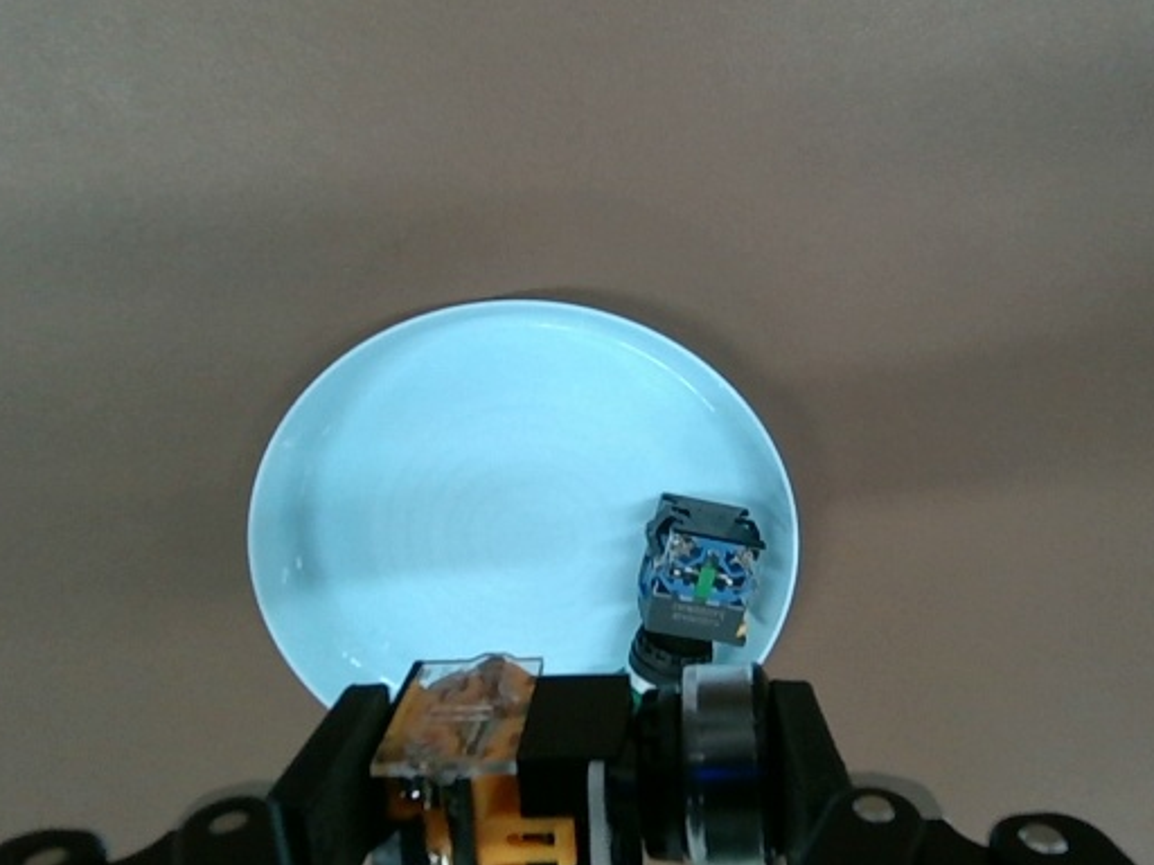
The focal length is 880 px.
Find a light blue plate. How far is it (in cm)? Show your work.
Position in the image: (472, 492)
Opposite edges: (249, 513), (787, 476)
Apparent size = sqrt((787 - 249)^2 + (513 - 476)^2) = 539 px
Real size: about 17.8 cm
Depth = focal length * real size / apparent size = 880 * 17.8 / 539 = 29.1 cm
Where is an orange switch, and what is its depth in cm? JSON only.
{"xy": [492, 785], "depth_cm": 13.2}
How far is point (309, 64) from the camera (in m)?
0.26
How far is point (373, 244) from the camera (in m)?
0.28
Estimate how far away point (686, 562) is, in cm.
28.7
